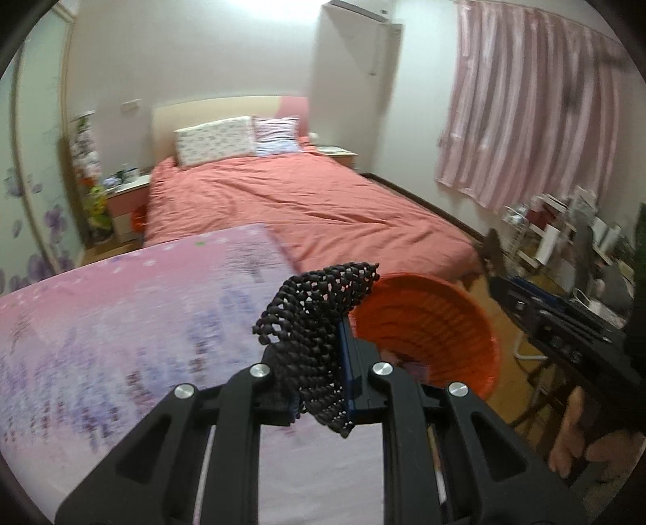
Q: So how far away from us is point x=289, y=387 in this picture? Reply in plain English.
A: Looks like 0.08 metres.
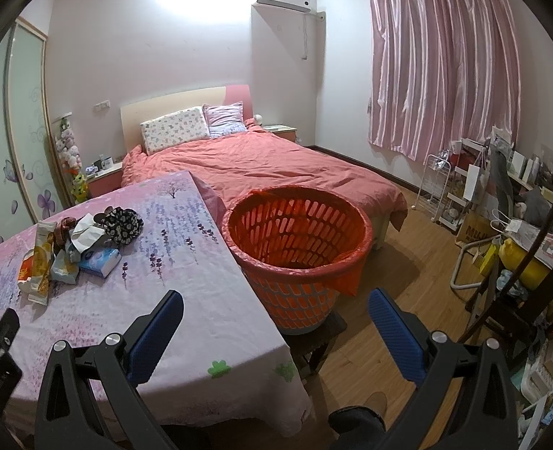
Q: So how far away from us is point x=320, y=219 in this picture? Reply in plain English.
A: Looks like 0.51 metres.
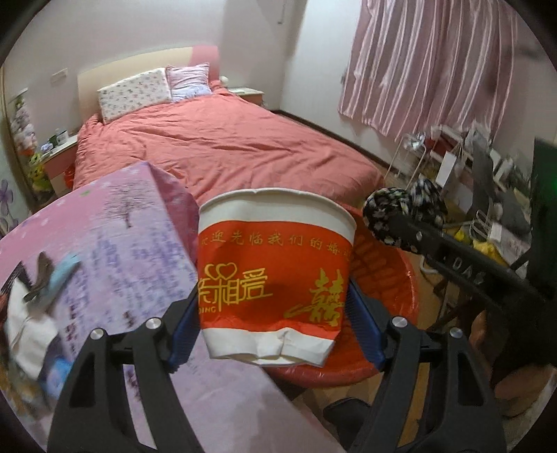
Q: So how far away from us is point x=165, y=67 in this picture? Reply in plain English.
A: Looks like 1.38 metres.
